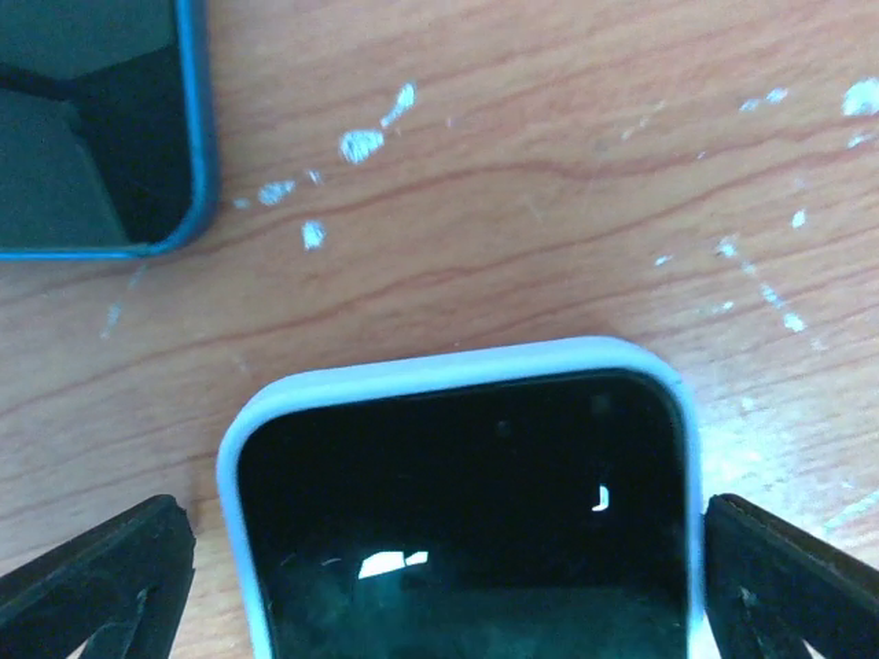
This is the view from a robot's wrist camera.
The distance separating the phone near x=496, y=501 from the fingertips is 13 millimetres.
